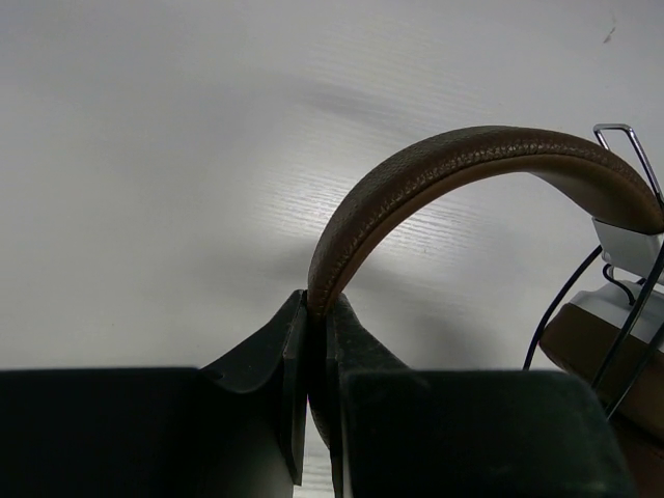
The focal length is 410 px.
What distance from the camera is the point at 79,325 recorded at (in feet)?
0.69

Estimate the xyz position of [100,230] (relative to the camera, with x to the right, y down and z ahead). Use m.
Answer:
(-0.127, -0.013, 0.217)

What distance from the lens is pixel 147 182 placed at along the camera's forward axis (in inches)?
8.89

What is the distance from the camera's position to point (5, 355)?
0.660ft

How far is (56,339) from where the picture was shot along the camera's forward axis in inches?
8.16

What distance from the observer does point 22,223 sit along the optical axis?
20.8 cm

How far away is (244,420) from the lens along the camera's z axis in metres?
0.05

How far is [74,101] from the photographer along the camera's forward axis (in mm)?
220

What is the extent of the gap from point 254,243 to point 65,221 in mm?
100

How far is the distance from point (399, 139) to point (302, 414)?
208 millimetres

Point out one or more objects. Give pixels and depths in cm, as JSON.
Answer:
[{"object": "brown headband", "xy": [467, 156], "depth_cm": 11.6}]

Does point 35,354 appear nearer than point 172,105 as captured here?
Yes

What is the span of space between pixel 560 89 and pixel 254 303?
27.7 centimetres

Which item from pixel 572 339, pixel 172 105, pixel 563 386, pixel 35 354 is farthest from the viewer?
pixel 172 105

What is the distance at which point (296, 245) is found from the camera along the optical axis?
0.800ft

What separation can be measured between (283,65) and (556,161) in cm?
18.7

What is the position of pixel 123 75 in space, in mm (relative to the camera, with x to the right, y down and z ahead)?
(-119, -102, 227)

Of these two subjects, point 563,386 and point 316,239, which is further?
point 316,239
